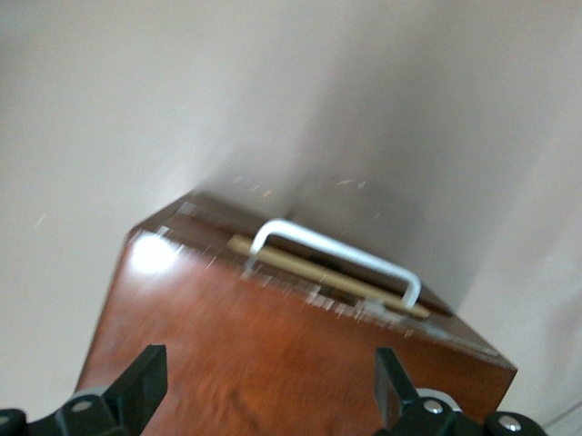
With 30 cm more along my pointing direction, would I still be short of the handle?
Options: Yes | No
-> No
Gripper pointing at the handle with under 2.5 cm of offset from its axis?
Options: No | Yes
-> No
